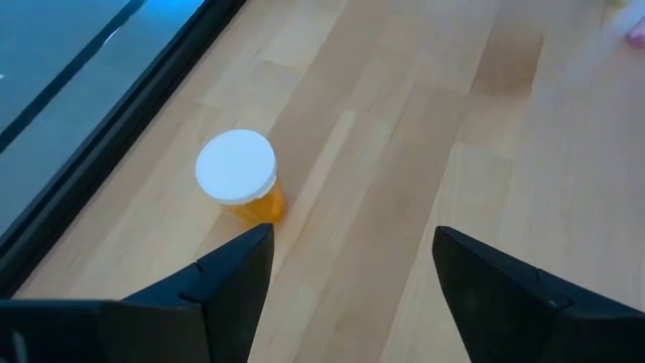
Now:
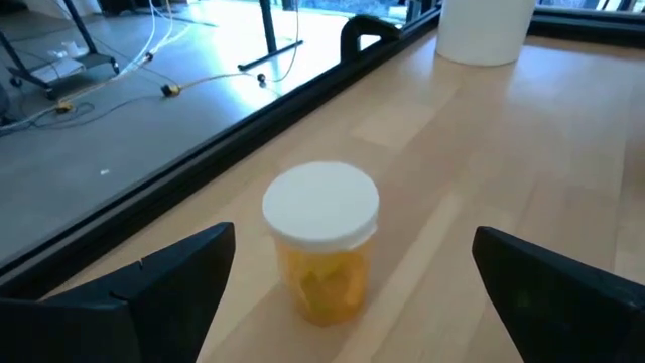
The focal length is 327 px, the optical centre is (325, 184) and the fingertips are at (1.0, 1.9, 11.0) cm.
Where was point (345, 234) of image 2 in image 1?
[255, 191]
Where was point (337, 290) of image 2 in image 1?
[263, 212]
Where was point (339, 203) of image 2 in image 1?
[248, 167]
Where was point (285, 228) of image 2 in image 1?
[217, 194]
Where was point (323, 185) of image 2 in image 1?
[235, 153]
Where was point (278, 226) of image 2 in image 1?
[213, 195]
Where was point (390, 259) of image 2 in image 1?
[300, 174]
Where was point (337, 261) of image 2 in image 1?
[255, 203]
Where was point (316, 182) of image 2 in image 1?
[231, 152]
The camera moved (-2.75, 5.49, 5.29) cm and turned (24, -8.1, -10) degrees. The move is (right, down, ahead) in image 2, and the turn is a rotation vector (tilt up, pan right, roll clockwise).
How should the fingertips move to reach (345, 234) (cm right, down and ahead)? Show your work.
Same point in image 1: (255, 191)
Lens distortion: small
With the camera's turn undone = (255, 191) rotated by (-24, 8.1, 10) degrees = (285, 326)
Disparity in y = 326 - 234 = 92 px
Pixels from centre = 326 - 184 = 142 px
Depth = (focal length * move down - pixels from centre * move ahead) / disparity = (327 * 5.49 - 142 * 5.29) / 92 = (1795.23 - 751.18) / 92 = 1044.05 / 92 = 11.3 cm
Right of the camera = (x - centre x) * depth / focal length = (345 - 325) * 11.3 / 327 = 0.7 cm
Down from the camera = (y - centre y) * depth / focal length = (234 - 184) * 11.3 / 327 = 1.7 cm
Offset = (right, down, depth) - fingertips = (0.7, 1.7, 11.3) - (1.0, 1.9, 11.0) = (-0.3, -0.2, 0.3) cm
Between the fingers? yes
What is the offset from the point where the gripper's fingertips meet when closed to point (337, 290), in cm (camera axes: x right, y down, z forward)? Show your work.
Same point in image 1: (263, 212)
Lens distortion: small
With the camera's turn undone = (263, 212) rotated by (-24, 8.1, 10) degrees = (288, 353)
Disparity in y = 353 - 290 = 63 px
Pixels from centre = 353 - 184 = 169 px
Depth = (focal length * move down - pixels from centre * move ahead) / disparity = (327 * 5.49 - 169 * 5.29) / 63 = (1795.23 - 894.01) / 63 = 901.22 / 63 = 14.3 cm
Right of the camera = (x - centre x) * depth / focal length = (337 - 325) * 14.3 / 327 = 0.5 cm
Down from the camera = (y - centre y) * depth / focal length = (290 - 184) * 14.3 / 327 = 4.6 cm
Offset = (right, down, depth) - fingertips = (0.5, 4.6, 14.3) - (1.0, 1.9, 11.0) = (-0.5, 2.7, 3.3) cm
Between the fingers? no
